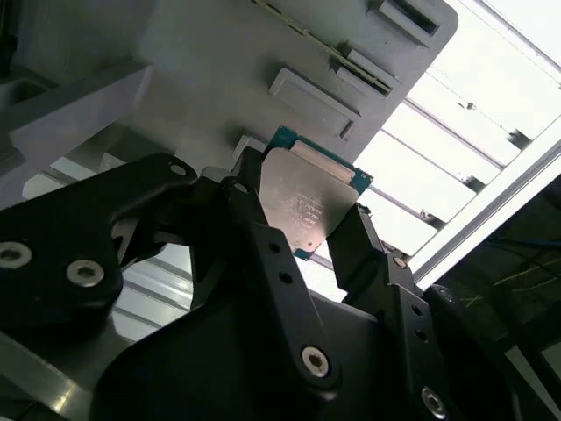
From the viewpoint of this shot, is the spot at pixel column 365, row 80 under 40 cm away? yes
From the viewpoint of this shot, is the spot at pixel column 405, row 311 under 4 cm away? no
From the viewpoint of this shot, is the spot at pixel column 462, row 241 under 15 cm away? no
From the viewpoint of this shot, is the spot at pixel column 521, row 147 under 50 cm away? yes
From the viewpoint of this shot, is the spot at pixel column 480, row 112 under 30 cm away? yes
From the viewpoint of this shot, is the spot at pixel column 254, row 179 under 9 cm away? no
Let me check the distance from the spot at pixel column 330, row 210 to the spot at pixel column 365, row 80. 8.7 cm
